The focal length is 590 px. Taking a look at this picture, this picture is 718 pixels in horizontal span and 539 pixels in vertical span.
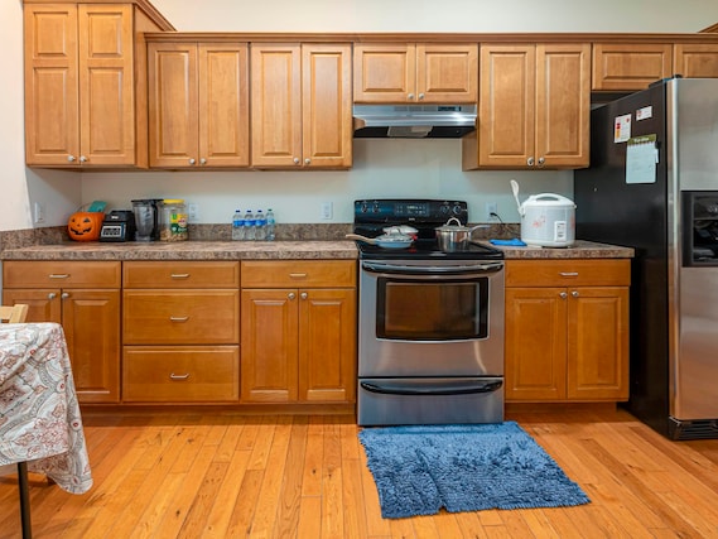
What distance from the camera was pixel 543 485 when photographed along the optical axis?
7.70 ft

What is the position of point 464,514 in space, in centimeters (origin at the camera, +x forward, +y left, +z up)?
(215, -39, -90)

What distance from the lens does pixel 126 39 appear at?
316 cm

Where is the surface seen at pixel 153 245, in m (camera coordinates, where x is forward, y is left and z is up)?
(3.29, 1.16, 0.13)

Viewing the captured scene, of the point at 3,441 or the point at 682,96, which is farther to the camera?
the point at 682,96

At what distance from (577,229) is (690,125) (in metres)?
1.12

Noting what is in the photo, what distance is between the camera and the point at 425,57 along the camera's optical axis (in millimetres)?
3328

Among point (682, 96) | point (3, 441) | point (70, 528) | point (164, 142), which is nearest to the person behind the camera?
point (3, 441)

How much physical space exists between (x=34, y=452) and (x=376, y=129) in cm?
241

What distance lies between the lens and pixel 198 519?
2102mm

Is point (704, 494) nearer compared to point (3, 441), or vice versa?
point (3, 441)

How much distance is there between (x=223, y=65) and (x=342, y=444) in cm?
216

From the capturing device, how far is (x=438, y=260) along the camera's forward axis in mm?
2957

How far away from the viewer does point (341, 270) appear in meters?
3.02

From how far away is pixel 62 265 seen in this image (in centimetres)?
296

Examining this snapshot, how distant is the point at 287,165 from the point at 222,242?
0.61 metres

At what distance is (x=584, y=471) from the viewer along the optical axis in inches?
98.2

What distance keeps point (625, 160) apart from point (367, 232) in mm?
1482

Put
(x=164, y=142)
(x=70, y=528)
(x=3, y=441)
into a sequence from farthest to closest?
(x=164, y=142)
(x=70, y=528)
(x=3, y=441)

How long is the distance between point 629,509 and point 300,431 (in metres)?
1.51

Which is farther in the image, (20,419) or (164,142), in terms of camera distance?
(164,142)

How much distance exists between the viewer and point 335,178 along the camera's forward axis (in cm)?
371

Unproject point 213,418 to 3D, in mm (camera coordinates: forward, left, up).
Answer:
(3131, 776, -796)
